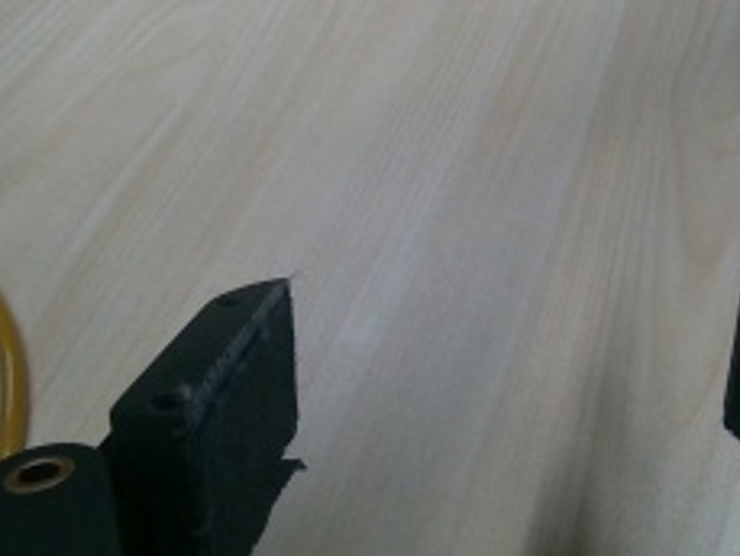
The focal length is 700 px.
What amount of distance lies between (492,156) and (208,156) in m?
0.082

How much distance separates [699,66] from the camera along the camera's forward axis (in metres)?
0.200

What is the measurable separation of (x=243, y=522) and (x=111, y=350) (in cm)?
10.5

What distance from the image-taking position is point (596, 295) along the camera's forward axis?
0.164 m

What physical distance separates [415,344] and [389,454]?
0.089 ft

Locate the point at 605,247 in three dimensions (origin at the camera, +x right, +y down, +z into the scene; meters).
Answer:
(0.060, -0.008, 0.171)

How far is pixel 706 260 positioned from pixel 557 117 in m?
0.060

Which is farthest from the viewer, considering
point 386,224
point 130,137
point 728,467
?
point 130,137

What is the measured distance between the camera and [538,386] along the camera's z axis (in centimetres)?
15.4

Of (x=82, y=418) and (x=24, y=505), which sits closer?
(x=24, y=505)

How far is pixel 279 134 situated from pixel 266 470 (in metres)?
0.136

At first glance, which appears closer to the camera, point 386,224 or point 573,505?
point 573,505

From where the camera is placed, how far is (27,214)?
0.684ft

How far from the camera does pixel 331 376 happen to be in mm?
164

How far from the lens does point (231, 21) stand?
24.5 centimetres

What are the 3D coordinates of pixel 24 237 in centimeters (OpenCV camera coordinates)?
(-9.4, -1.1, 20.4)

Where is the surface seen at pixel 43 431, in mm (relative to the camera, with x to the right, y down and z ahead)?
(-74, 35, 169)

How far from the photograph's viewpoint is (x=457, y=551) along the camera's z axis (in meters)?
0.138

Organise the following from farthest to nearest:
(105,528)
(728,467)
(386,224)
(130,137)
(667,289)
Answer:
(130,137) → (386,224) → (667,289) → (728,467) → (105,528)

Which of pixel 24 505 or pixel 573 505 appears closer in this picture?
pixel 24 505

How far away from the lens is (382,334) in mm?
168

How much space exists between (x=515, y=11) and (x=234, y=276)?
126mm

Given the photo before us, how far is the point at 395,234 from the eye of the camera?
7.25 inches
